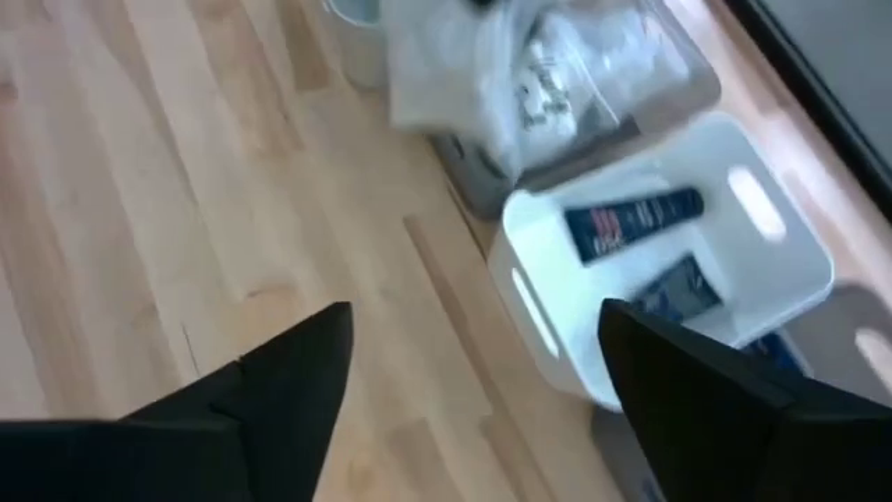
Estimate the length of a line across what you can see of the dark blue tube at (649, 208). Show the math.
True size ≈ 10.5 cm
Opposite edges: (572, 238), (698, 191)
Size in pixels = √((698 - 572)² + (238 - 191)²) = 134 px
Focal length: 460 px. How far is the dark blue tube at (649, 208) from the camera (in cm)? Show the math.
Depth = focal length · true size / size in pixels = 460 · 10.5 / 134 = 36.0 cm
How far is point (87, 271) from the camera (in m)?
0.303
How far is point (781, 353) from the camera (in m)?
0.339
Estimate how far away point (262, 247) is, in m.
0.325
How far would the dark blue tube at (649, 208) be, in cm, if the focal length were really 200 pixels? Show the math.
Depth = focal length · true size / size in pixels = 200 · 10.5 / 134 = 15.7 cm
